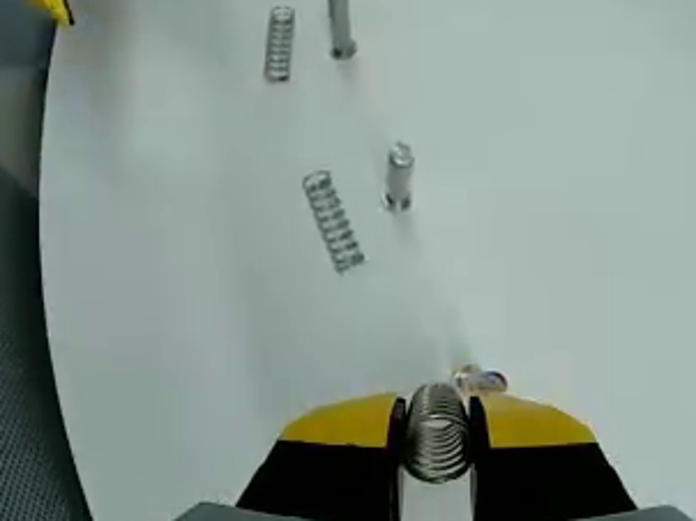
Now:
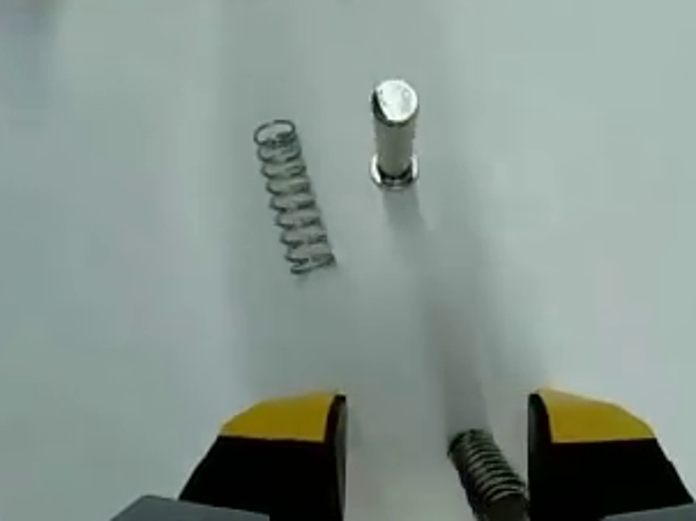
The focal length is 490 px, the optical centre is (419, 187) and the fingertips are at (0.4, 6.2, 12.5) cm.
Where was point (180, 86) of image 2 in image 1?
[241, 153]
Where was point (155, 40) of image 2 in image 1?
[216, 120]
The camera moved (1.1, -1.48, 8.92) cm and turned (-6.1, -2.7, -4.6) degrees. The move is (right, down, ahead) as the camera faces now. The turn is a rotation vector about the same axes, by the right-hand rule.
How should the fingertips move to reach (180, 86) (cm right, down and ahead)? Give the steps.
In image 1: (241, 153)
Lens distortion: too large to triangulate
Depth by eye ≈ 17.9 cm
Right of the camera ≈ -9.7 cm
Down from the camera ≈ -4.1 cm
From the fingertips = (right, down, depth) - fingertips = (-9.7, -4.1, 17.9) - (0.4, 6.2, 12.5) = (-10.1, -10.3, 5.4) cm
If I closed now, would that point be between the fingertips? no
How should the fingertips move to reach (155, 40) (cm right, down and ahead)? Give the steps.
In image 1: (216, 120)
Lens distortion: too large to triangulate
Depth by eye ≈ 18.5 cm
Right of the camera ≈ -11.5 cm
Down from the camera ≈ -6.4 cm
From the fingertips = (right, down, depth) - fingertips = (-11.5, -6.4, 18.5) - (0.4, 6.2, 12.5) = (-11.9, -12.6, 6.0) cm
If I closed now, would that point be between the fingertips? no
